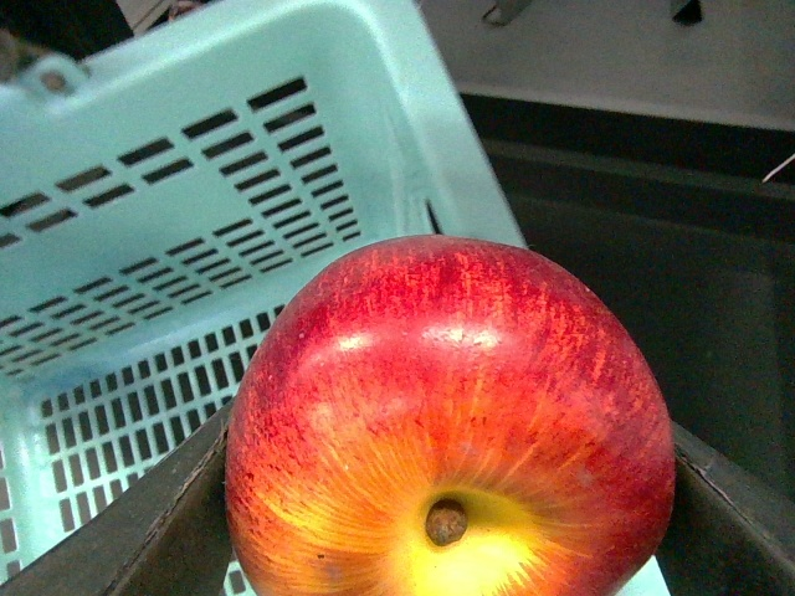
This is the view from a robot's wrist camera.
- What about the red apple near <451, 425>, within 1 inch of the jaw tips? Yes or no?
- No.
